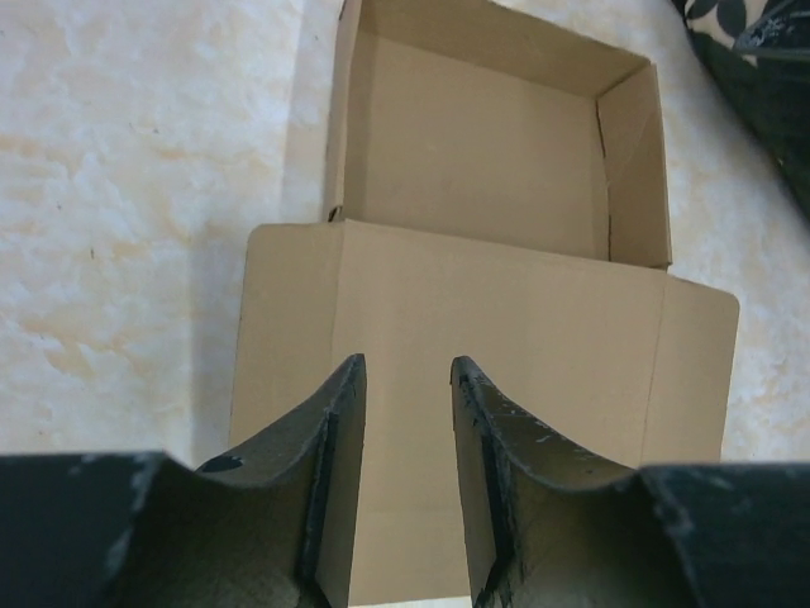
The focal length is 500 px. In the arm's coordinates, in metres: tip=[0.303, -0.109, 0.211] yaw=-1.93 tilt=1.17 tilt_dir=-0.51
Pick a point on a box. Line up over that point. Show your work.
Box: at (496, 177)
Spot straight below the gripper: (319, 408)
Gap right in the image ~ 0.136 m
Gap up in the image ~ 0.191 m
Image right, in the arm's axes = (cos(yaw), sin(yaw)) = (cos(-1.93), sin(-1.93)) = (-0.352, -0.936)
Image up, in the arm's axes = (-sin(yaw), cos(yaw)) = (0.936, -0.352)
Move = gap right * image right + gap up * image up = 0.136 * (-0.352, -0.936) + 0.191 * (0.936, -0.352) = (0.131, -0.195) m
Target = tip + move = (0.303, -0.109) + (0.131, -0.195) = (0.434, -0.304) m
Length of the move = sqrt(0.131**2 + (-0.195)**2) = 0.235 m
Lined up before moving (within 0.02 m)? 0.235 >= 0.02, so no
